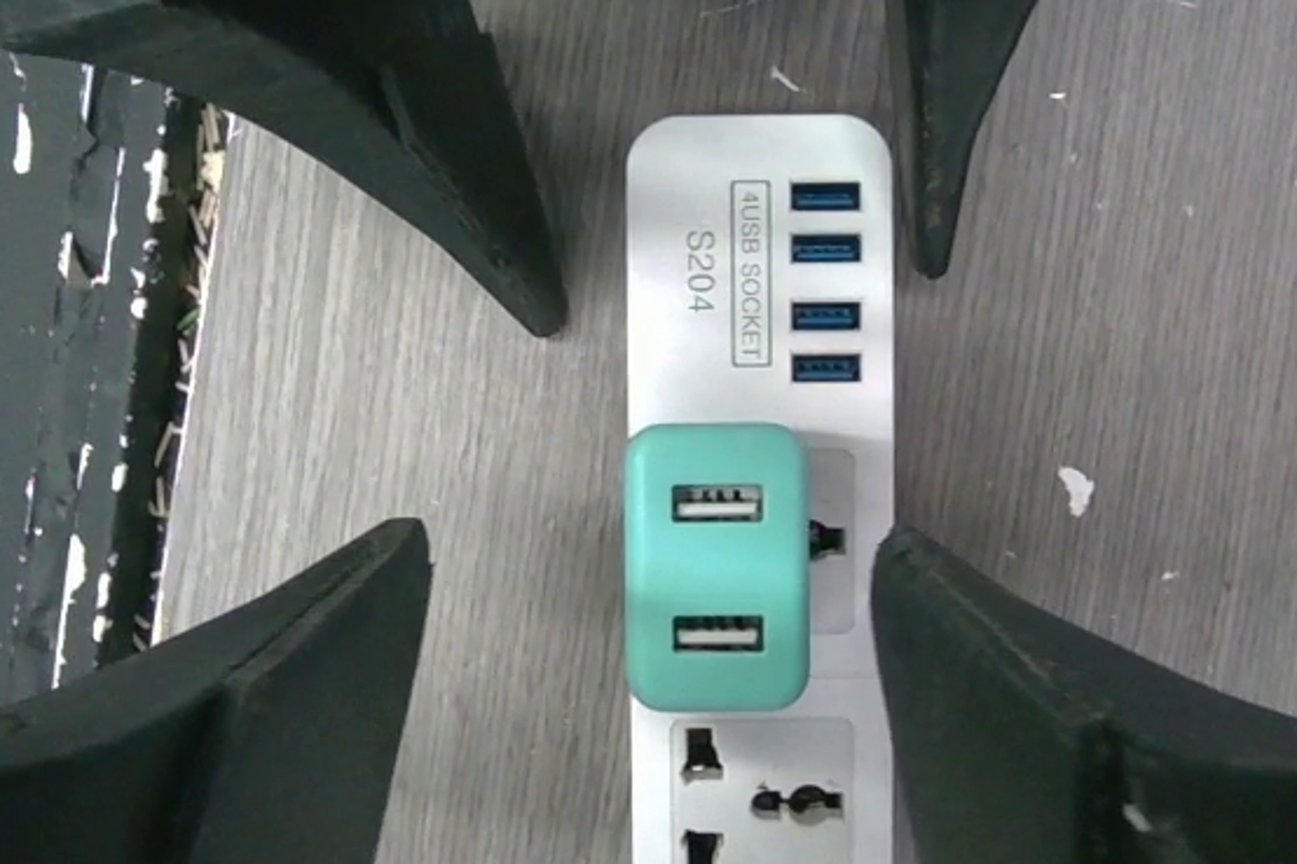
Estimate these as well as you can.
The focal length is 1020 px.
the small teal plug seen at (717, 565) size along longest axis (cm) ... 3.9
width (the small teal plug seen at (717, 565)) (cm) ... 2.5
